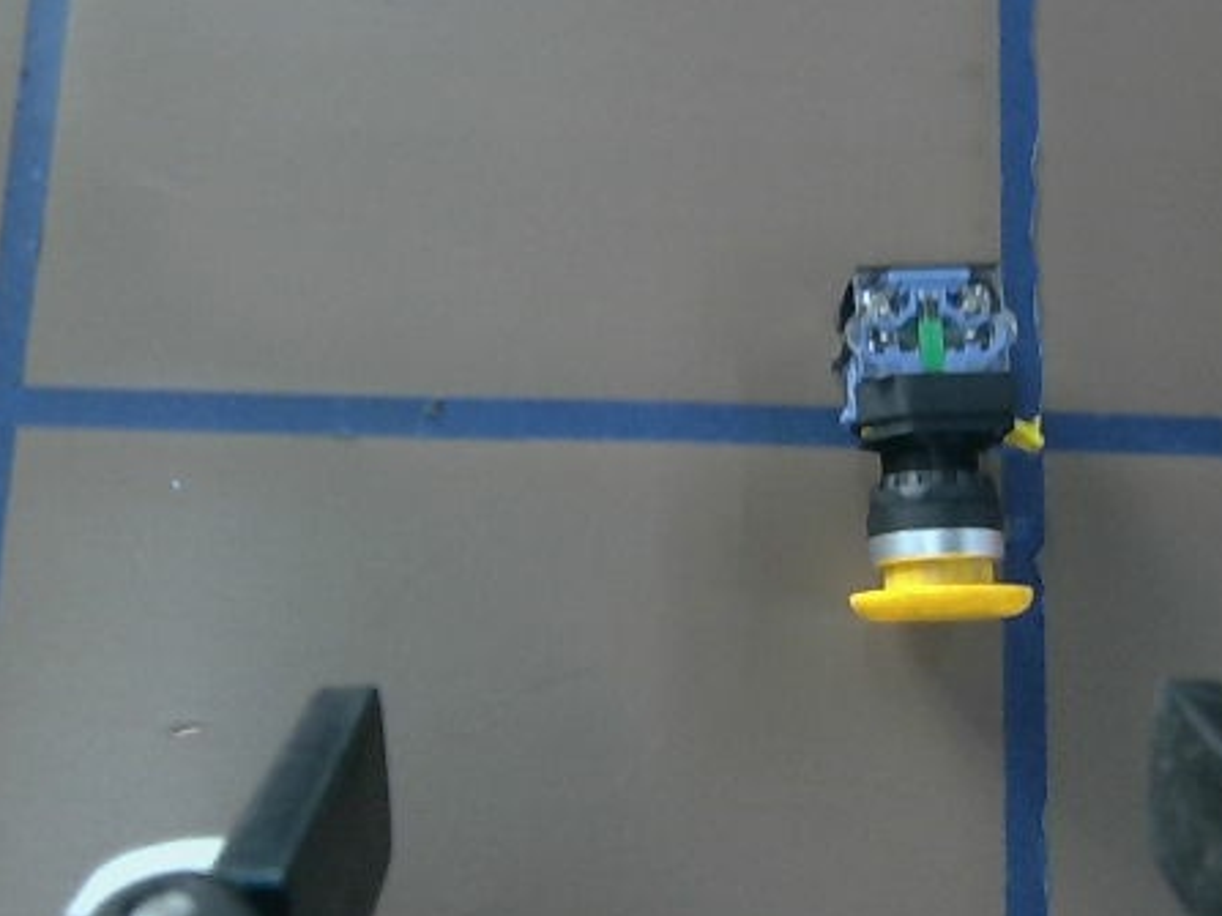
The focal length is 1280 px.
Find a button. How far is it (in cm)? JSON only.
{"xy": [939, 441], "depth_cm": 27.5}
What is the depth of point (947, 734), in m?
0.291
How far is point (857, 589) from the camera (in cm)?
29.6
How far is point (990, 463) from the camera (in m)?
0.302
